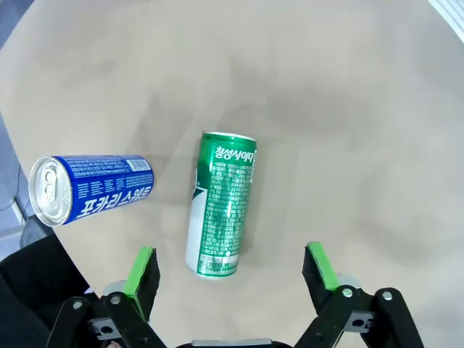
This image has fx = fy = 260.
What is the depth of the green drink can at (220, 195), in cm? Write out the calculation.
Real size ≈ 12.8 cm
Edge pixels: (209, 277), (230, 134)
Size in the image = sqrt((230 - 209)^2 + (277 - 134)^2) = 145 px
Depth = focal length * real size / size in the image = 260 * 12.8 / 145 = 23.0 cm
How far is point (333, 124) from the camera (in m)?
0.243
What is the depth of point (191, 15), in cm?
25.9
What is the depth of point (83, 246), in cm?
30.8
